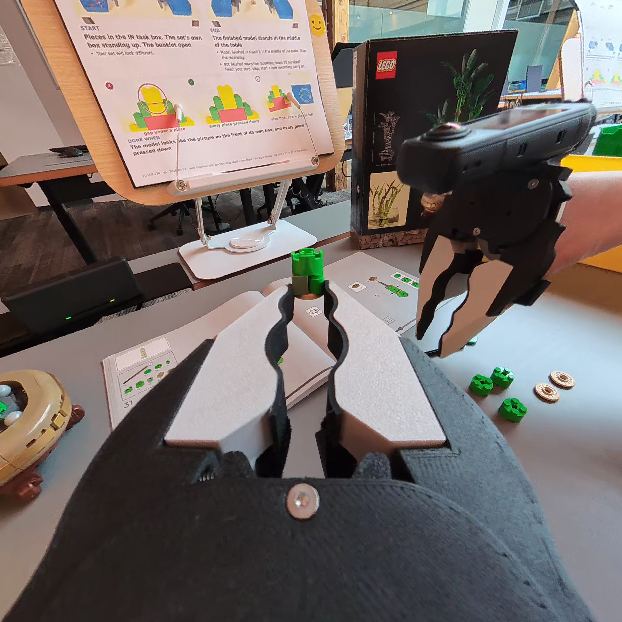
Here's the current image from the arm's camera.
<question>The point at x=539, y=247 — depth? Write numbers in words.</question>
<answer>One hundred seventy-eight millimetres.</answer>
<question>Which is the closer of the two, the point at x=12, y=179 or the point at x=282, y=343?</question>
<answer>The point at x=282, y=343.</answer>
<question>The point at x=312, y=64 or the point at x=327, y=227, which one's closer?</question>
<answer>The point at x=312, y=64.</answer>
<question>Does the point at x=571, y=425 lie farther from the camera than the point at x=307, y=483? True or false?</question>
<answer>True.</answer>
<question>how far apart the point at x=539, y=247 and the point at x=282, y=343
Write numbers in words.</question>
<answer>One hundred eighty-two millimetres.</answer>
<question>Not the pixel distance, the real one: how far is the point at x=327, y=227 from the point at x=312, y=64? Write numbers in words.</question>
<answer>Two hundred fifty-three millimetres.</answer>
